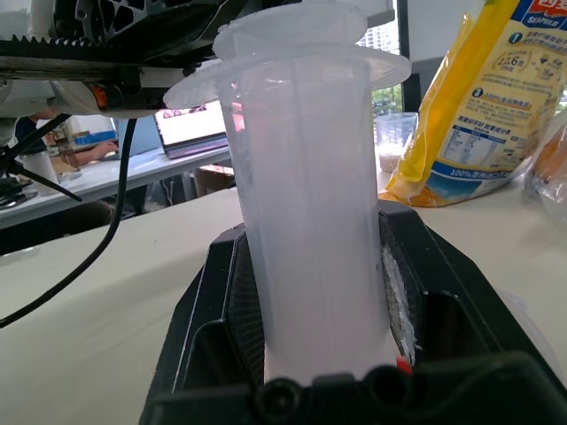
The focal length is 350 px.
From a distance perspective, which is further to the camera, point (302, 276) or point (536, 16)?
point (536, 16)

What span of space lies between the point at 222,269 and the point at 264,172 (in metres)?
0.023

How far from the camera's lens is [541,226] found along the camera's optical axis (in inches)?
13.82

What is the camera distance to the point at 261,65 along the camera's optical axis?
7.2 centimetres

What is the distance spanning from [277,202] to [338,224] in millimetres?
14

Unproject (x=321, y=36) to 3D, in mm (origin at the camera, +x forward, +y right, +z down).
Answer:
(76, 9, -38)

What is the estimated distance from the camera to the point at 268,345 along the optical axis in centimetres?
8.6

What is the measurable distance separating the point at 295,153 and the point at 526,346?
0.056 m

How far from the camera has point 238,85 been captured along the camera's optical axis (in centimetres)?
7.5

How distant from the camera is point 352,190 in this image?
0.253ft

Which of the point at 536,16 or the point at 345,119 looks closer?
the point at 345,119

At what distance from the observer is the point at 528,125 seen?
1.183 ft

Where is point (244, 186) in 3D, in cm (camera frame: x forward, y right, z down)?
(8.1, -0.8, -0.6)

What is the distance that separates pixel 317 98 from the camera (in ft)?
0.242

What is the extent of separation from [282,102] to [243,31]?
1.9 centimetres

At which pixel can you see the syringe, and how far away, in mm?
(310, 195), 75 mm

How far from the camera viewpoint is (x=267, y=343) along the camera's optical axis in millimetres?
86
